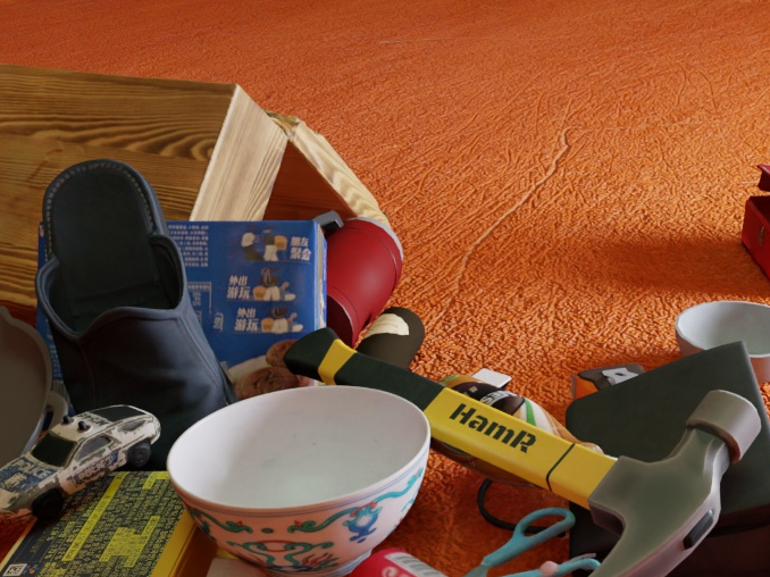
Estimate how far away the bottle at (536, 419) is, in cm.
68.1
